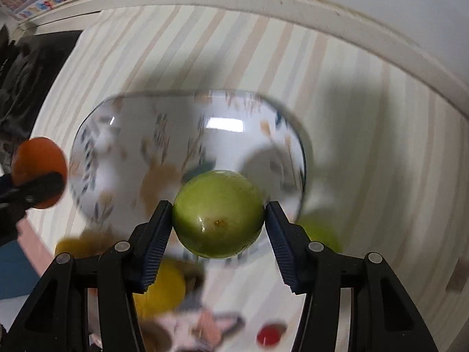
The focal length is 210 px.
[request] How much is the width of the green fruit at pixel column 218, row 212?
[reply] 4.8 cm
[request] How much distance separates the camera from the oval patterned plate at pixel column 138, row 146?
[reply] 23.1 cm
